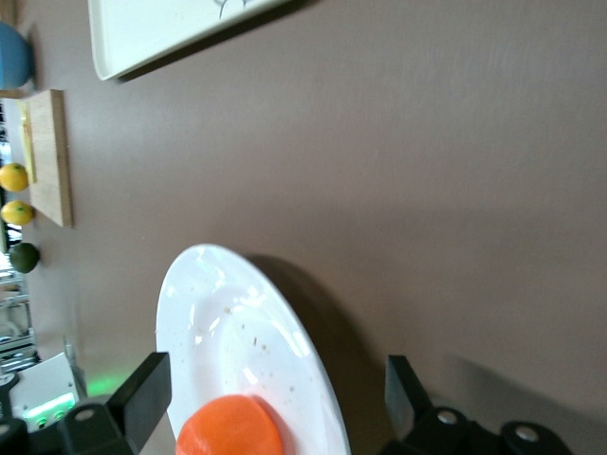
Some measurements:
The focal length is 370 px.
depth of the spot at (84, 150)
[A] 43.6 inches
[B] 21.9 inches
B
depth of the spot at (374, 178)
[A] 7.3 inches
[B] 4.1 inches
A
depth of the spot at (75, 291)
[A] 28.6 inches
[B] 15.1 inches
A
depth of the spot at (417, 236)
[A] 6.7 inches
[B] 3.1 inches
A
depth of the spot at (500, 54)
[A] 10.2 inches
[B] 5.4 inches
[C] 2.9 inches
B
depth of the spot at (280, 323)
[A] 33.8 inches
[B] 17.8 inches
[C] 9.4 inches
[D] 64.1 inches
C
